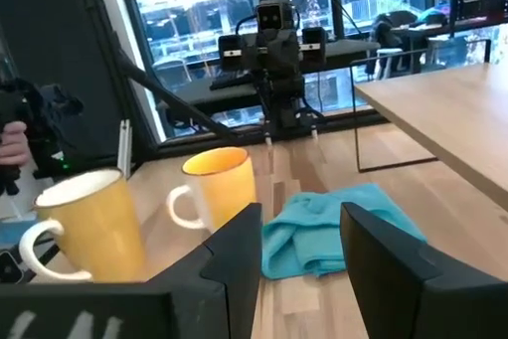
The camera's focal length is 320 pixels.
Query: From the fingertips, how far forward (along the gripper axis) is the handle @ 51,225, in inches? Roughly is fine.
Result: Approx. 7 inches.
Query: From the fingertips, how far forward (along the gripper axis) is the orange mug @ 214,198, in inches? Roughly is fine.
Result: Approx. 10 inches.
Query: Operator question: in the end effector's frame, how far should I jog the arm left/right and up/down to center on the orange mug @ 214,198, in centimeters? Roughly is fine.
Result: Left: 8 centimeters; down: 12 centimeters.
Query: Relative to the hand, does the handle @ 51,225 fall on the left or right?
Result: Left.
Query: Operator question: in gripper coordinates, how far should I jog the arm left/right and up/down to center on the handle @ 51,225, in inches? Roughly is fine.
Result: Left: 9 inches; down: 5 inches.
